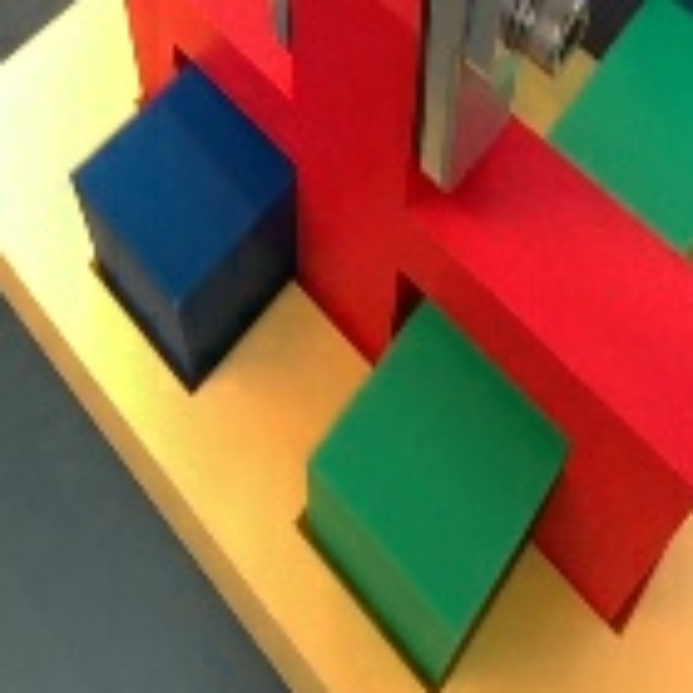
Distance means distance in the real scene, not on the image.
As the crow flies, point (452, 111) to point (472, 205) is 2.8 centimeters.
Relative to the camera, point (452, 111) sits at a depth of 12.2 centimeters.
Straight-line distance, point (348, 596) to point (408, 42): 9.0 centimeters.
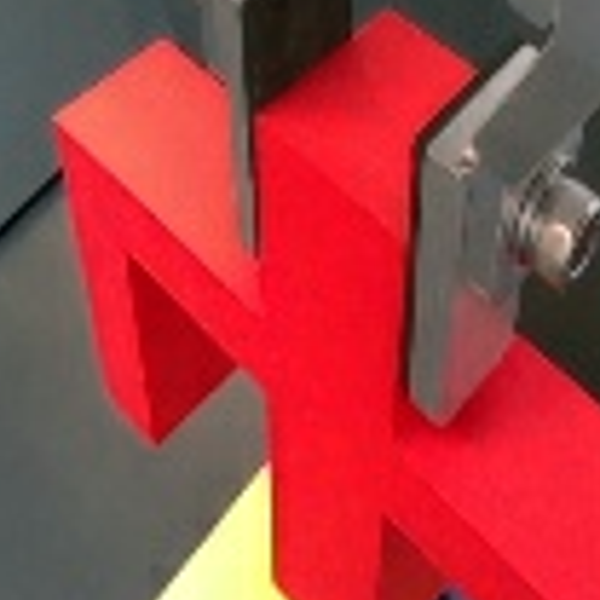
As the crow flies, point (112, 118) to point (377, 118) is 7.6 centimeters.
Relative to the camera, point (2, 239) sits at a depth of 55.9 centimeters.
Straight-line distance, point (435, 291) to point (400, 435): 3.1 centimeters.
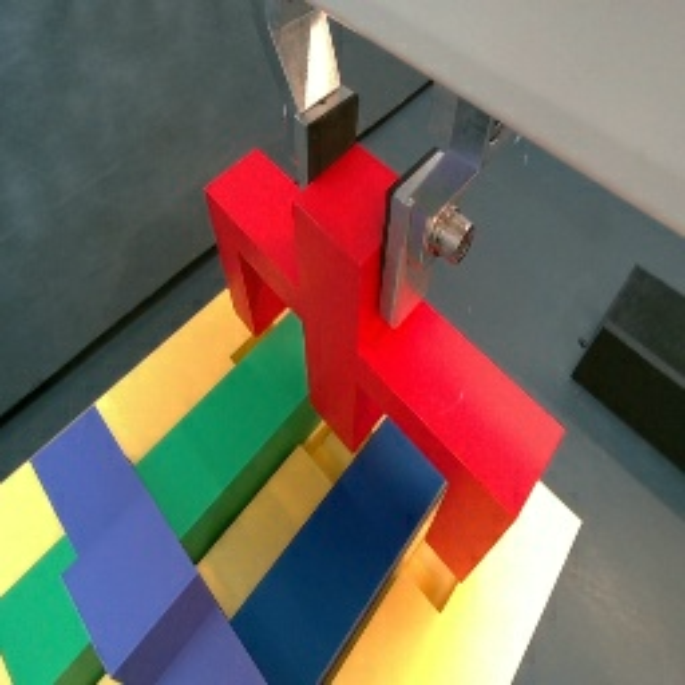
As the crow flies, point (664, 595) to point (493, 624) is 14.2 centimeters.
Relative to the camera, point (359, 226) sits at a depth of 12.6 centimeters.
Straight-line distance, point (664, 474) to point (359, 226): 29.5 centimeters.
